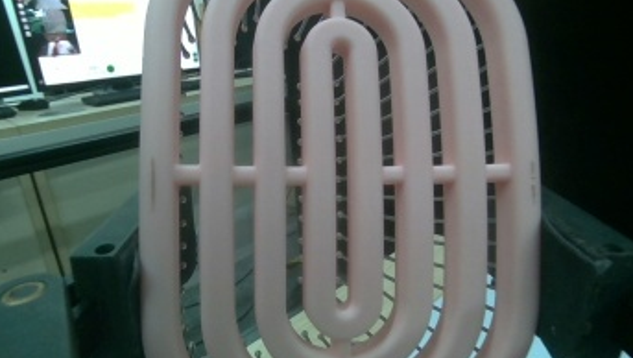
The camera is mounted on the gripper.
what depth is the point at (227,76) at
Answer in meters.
The point at (227,76) sits about 0.062m away.
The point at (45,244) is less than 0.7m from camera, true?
No
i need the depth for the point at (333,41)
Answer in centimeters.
6.6cm or so.
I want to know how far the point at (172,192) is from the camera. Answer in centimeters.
Around 6.1cm.
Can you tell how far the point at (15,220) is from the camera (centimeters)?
Somewhere near 101.3cm.
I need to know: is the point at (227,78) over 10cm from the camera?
No
